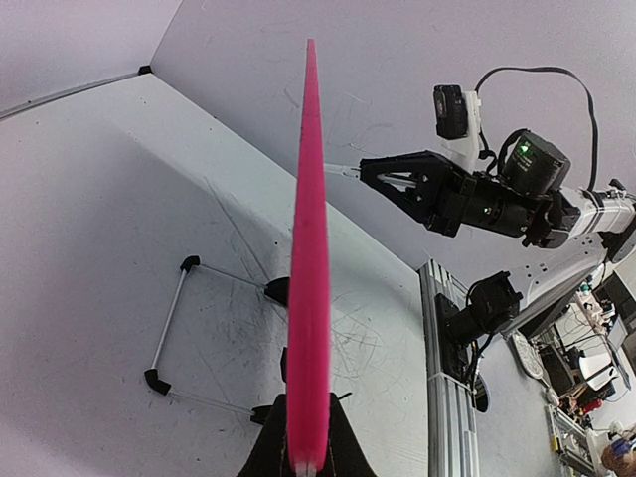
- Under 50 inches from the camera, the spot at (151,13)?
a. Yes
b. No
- a
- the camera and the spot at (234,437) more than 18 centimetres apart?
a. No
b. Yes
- b
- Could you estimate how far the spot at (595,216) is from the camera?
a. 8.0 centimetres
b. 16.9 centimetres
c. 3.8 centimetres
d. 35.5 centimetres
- d
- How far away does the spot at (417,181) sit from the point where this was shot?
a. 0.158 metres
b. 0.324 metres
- b
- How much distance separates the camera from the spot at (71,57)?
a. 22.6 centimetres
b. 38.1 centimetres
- b
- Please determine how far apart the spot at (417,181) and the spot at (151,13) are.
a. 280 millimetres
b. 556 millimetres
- b
